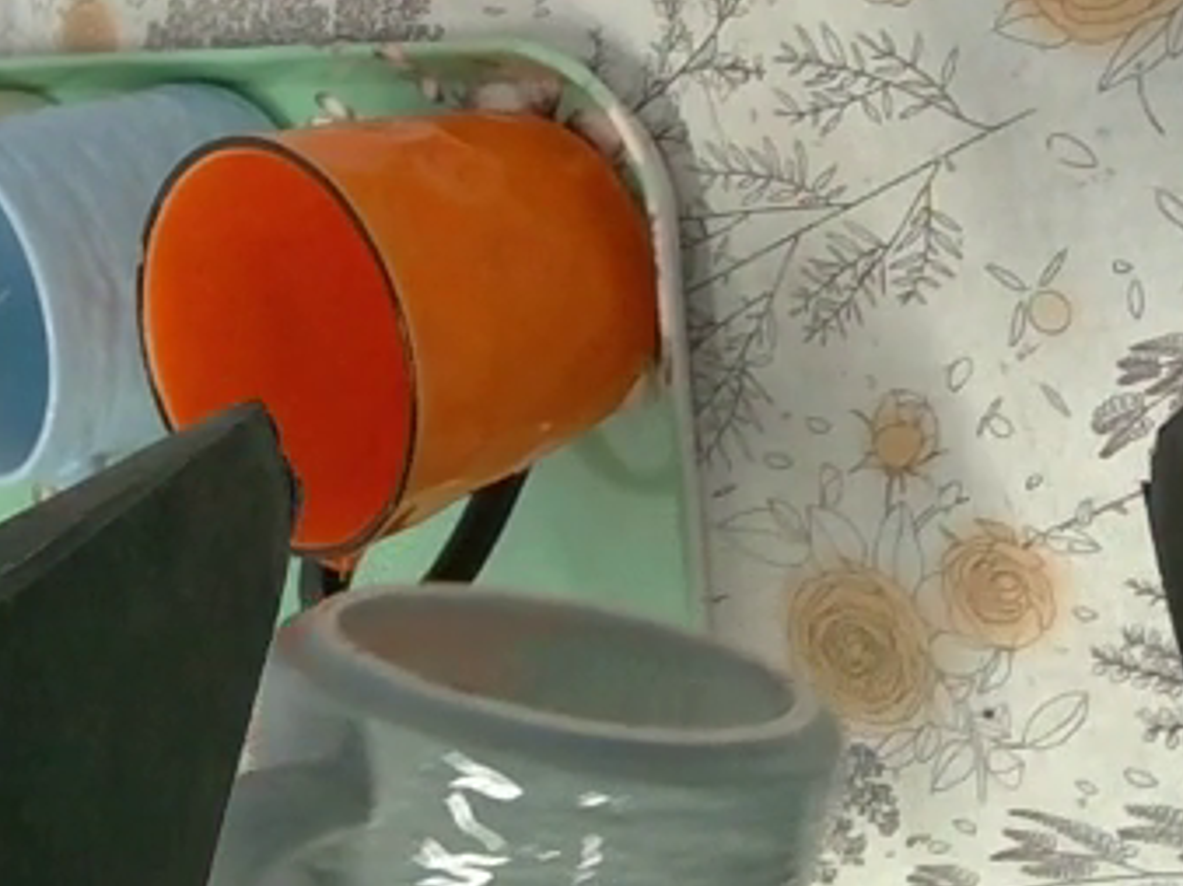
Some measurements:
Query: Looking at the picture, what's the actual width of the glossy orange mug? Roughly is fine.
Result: 5 inches
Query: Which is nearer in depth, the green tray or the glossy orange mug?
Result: The glossy orange mug
